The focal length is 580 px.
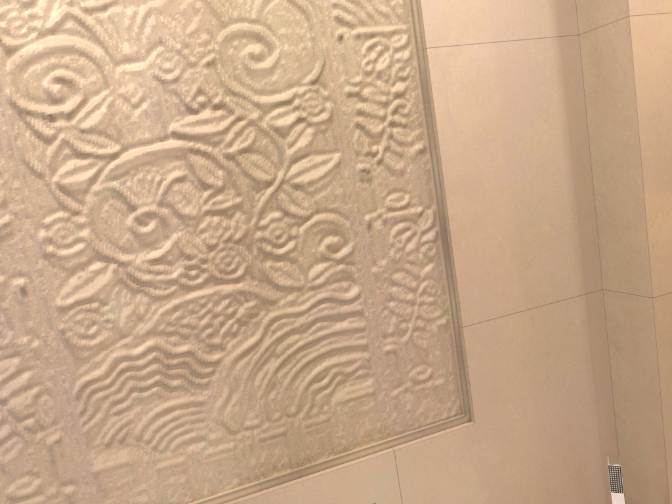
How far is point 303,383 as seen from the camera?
1.27 metres

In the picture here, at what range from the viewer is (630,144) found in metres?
1.34

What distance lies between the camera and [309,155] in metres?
1.24

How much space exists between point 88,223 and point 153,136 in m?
0.21

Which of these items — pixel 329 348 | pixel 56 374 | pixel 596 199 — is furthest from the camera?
pixel 596 199

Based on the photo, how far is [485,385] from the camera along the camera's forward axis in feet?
4.60

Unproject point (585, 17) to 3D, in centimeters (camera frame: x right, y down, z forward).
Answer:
(60, -56, 139)

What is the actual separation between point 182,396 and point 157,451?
119 millimetres

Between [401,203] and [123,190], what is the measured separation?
591 mm

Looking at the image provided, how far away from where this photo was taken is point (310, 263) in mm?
1259

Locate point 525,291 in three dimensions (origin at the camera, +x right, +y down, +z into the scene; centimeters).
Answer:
(46, 10, 142)

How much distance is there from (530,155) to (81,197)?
100 centimetres

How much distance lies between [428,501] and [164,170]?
3.15 ft

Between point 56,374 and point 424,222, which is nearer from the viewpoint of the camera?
point 56,374

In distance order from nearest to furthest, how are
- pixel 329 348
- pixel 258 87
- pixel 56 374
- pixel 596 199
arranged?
pixel 56 374 → pixel 258 87 → pixel 329 348 → pixel 596 199

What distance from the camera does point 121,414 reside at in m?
1.15

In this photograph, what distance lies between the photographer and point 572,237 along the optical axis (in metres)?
1.46

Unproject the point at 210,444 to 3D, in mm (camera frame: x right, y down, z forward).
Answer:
(-262, 401, 1212)

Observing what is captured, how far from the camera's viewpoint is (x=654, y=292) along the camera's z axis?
1365 millimetres

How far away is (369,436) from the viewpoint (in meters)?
1.34

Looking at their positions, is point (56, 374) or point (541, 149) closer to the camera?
point (56, 374)

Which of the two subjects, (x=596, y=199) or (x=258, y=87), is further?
(x=596, y=199)

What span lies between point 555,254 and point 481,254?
0.21 metres
